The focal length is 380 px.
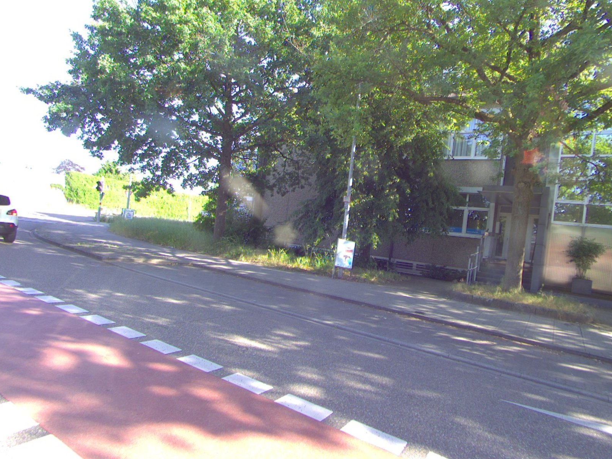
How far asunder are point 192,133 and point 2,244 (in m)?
7.22

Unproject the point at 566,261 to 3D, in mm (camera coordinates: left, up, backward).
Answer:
(-11363, -1339, -15745)

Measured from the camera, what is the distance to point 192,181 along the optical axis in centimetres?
2122

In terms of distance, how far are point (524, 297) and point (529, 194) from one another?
107 inches

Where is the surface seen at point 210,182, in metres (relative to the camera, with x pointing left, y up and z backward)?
(5.50, 2.63, -22.43)

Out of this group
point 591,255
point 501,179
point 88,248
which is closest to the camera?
point 88,248

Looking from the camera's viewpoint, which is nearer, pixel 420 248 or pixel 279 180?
pixel 420 248

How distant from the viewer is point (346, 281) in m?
11.6

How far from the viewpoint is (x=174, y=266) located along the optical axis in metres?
11.8

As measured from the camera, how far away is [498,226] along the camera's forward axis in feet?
57.5

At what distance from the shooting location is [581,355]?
20.5ft

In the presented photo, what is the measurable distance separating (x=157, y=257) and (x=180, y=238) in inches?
156

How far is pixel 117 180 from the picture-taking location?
235 feet

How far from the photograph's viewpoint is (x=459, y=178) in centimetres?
1871

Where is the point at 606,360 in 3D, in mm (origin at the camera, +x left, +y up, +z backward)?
(-5119, -2138, -6077)

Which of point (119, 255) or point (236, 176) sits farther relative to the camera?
point (236, 176)

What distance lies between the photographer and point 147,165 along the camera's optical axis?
2022cm

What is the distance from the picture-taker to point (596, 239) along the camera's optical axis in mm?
13746

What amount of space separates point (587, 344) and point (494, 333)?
1712mm

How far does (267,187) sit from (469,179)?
10.9m

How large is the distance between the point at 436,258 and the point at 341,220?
773cm

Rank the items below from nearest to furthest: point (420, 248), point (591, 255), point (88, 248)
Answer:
1. point (88, 248)
2. point (591, 255)
3. point (420, 248)

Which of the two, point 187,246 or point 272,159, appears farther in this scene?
point 272,159
